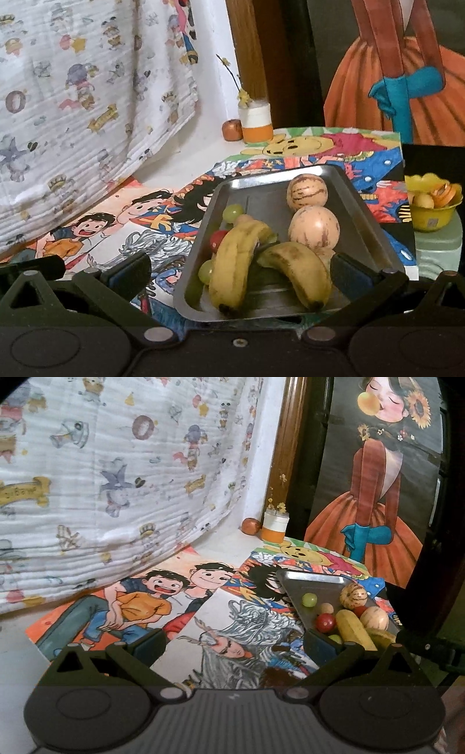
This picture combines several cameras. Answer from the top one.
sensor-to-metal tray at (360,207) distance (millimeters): 299
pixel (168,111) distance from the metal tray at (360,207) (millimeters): 438
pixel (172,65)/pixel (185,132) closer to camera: pixel (172,65)
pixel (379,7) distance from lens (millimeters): 611
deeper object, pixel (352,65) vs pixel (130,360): pixel (352,65)
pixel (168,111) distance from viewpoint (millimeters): 573
